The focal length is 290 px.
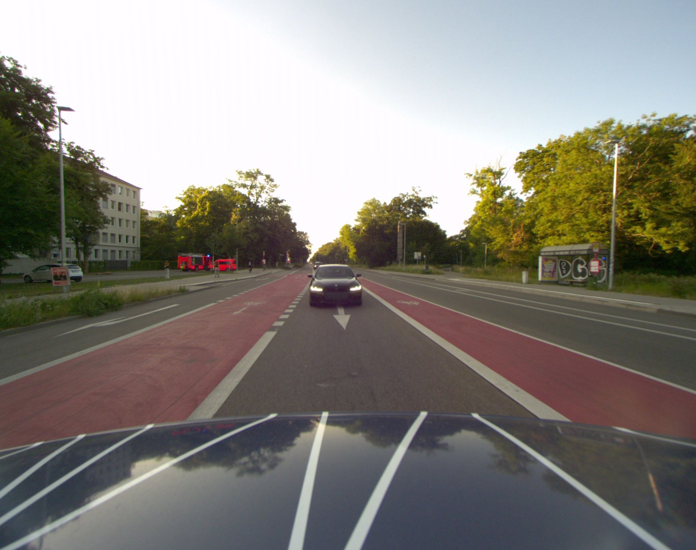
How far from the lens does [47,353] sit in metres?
5.45

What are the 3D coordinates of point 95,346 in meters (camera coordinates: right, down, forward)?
(-5.46, 1.54, 5.91)

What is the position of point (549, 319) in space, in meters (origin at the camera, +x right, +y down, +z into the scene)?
(6.09, 1.34, 9.45)

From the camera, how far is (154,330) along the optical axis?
285 inches

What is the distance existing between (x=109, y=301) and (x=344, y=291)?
8.37 m

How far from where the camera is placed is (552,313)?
10737 mm

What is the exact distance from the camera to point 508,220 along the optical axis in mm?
41210

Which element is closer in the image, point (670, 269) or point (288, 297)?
point (288, 297)

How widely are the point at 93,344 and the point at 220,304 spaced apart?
19.0ft

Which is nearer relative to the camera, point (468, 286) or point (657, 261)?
point (468, 286)

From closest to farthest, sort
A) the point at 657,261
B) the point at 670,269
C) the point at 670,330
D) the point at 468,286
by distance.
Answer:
the point at 670,330, the point at 468,286, the point at 670,269, the point at 657,261

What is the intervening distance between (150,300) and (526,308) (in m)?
15.4

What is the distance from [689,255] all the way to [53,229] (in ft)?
178

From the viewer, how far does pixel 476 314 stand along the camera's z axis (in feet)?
32.0

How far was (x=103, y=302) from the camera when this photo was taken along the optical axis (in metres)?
9.64

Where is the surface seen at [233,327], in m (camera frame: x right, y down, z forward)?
(-3.05, 1.38, 7.48)

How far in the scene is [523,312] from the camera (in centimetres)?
1071

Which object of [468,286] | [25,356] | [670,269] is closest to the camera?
[25,356]

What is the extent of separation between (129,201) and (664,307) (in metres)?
74.2

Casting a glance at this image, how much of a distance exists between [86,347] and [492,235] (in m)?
45.7

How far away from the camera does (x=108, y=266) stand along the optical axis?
42.0 m

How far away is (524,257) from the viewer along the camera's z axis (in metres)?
40.0
